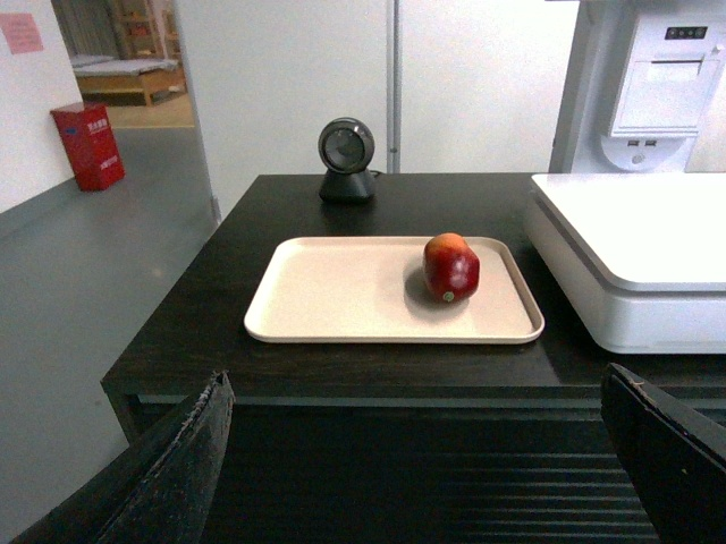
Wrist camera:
the matt beige tray near 329,289 from gripper fingertips ... 0.435 metres
